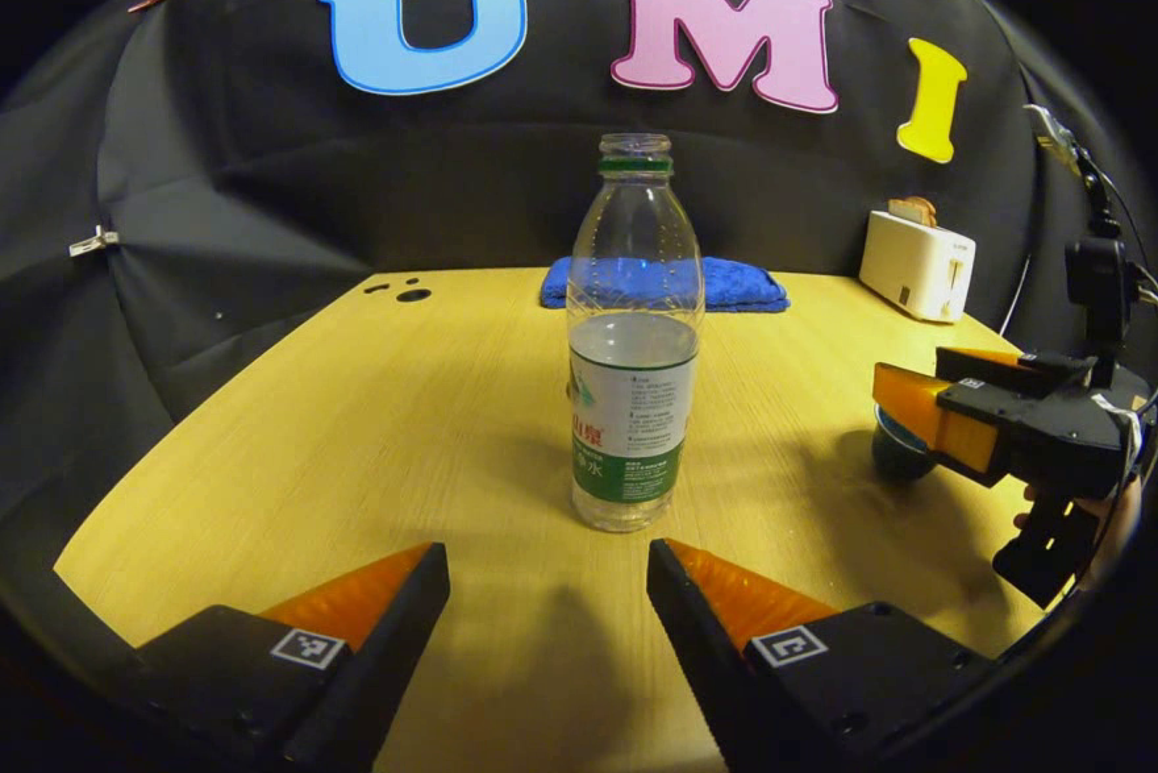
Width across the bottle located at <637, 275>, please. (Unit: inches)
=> It measures about 2.1 inches.
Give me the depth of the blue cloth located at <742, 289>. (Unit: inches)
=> Roughly 19.5 inches.
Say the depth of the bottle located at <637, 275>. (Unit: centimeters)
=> About 14.9 centimeters from the camera.
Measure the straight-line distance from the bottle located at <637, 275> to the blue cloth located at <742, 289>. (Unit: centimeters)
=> Around 41.5 centimeters.
